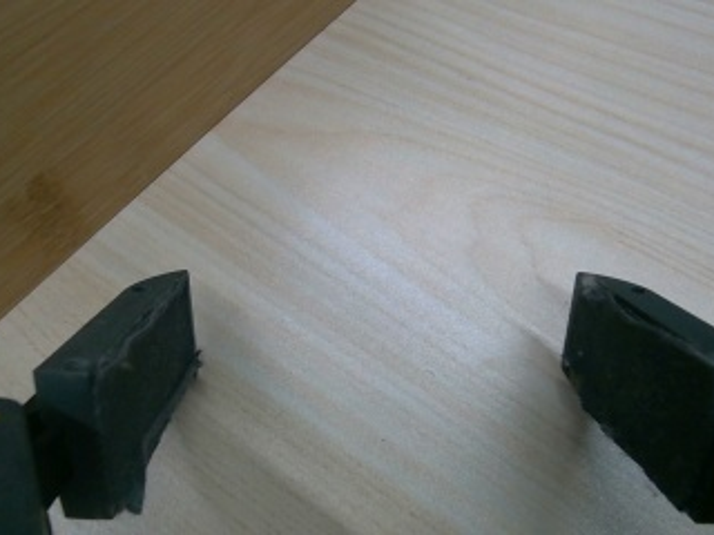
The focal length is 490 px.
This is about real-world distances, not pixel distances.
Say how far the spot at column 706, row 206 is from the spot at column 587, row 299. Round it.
7 cm
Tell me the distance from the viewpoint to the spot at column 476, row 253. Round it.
12 cm
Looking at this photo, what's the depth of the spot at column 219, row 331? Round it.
11 cm
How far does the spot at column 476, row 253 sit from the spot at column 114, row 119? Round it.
9 cm
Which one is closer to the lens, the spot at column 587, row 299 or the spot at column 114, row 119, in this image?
the spot at column 587, row 299
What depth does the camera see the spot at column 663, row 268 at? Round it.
12 cm
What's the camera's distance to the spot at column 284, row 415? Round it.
10 cm
